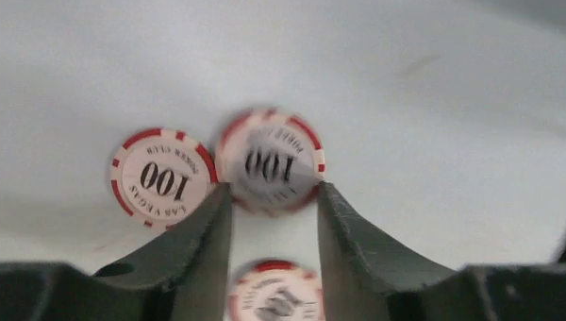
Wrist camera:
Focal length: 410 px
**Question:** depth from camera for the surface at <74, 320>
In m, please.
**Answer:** 0.042 m.

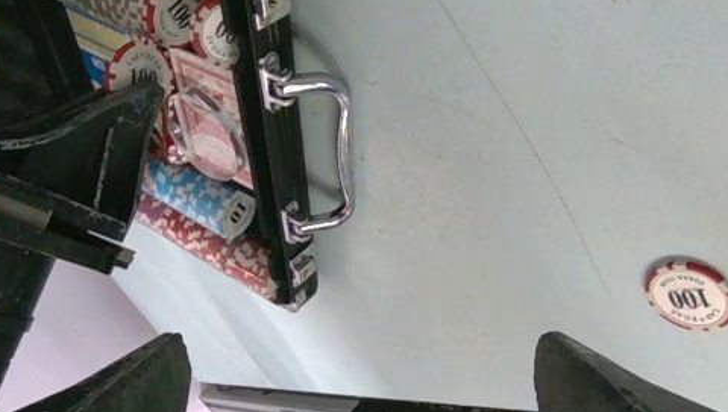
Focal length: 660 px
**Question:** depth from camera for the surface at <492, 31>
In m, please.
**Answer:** 0.287 m.

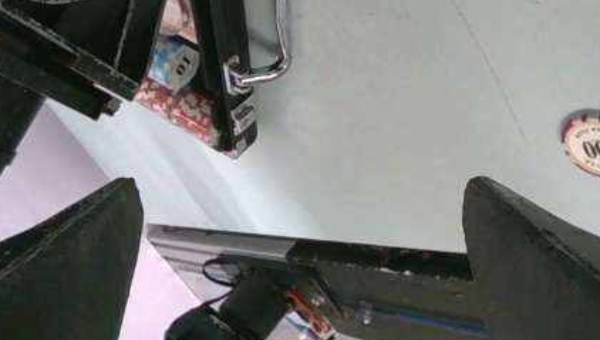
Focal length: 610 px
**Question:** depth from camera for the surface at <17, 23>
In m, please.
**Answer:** 0.257 m.

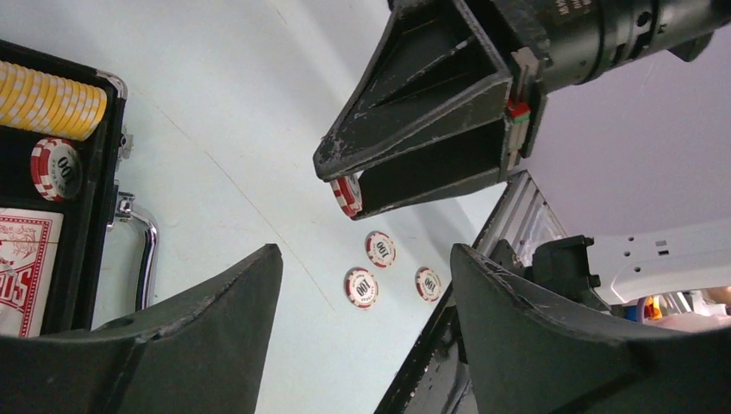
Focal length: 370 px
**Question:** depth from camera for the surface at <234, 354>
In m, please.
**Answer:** 0.094 m.

